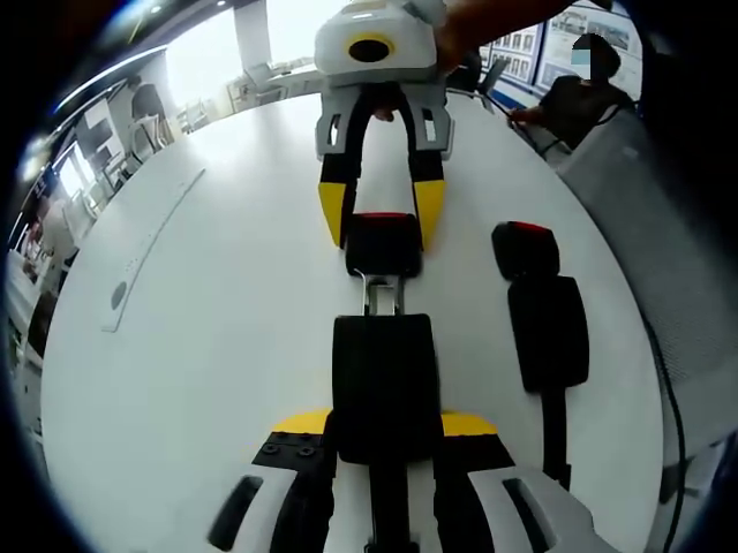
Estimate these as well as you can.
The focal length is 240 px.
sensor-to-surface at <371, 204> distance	21.6 cm.
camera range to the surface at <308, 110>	41.2 cm.
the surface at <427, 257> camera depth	18.3 cm.
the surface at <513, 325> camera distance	14.3 cm.
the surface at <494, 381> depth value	13.4 cm.
